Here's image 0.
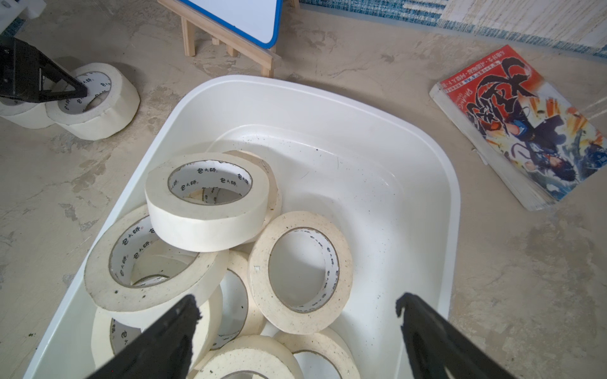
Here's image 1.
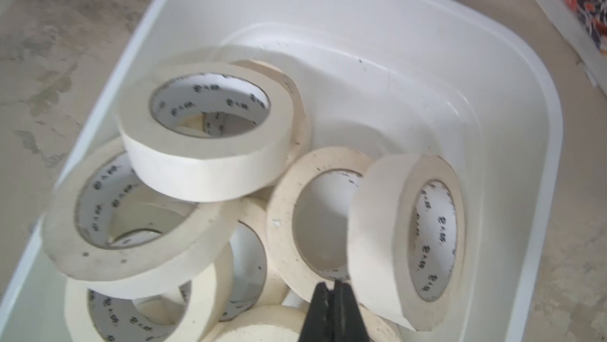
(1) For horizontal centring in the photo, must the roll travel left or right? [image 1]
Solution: right
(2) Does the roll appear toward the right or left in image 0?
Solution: left
